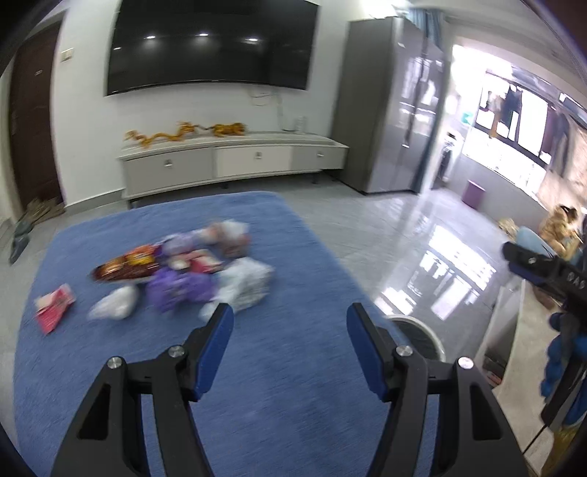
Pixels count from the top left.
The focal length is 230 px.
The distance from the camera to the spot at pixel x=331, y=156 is 1.85 m.
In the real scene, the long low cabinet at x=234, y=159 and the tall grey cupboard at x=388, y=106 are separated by 1.27 m, point to point.
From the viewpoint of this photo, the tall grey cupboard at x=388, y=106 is 1.41 m away.
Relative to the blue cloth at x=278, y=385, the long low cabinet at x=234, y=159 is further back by 1.22 m.
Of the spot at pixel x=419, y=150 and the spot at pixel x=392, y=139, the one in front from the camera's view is the spot at pixel x=392, y=139.
